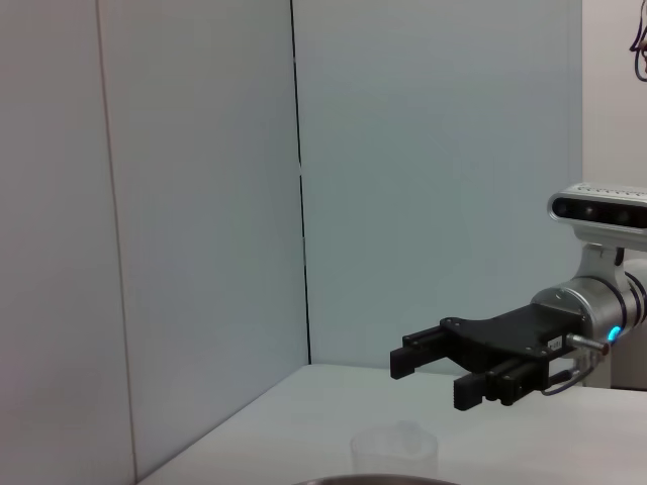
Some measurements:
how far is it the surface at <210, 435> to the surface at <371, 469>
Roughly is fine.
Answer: 30 cm
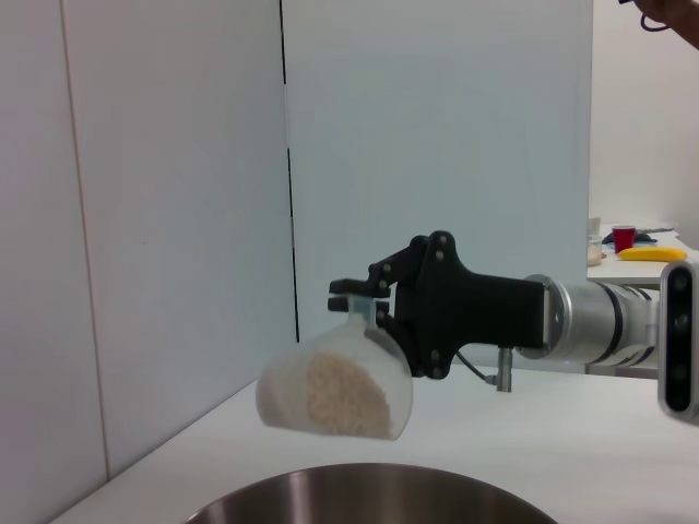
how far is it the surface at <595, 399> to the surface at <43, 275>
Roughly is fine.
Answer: 59 cm
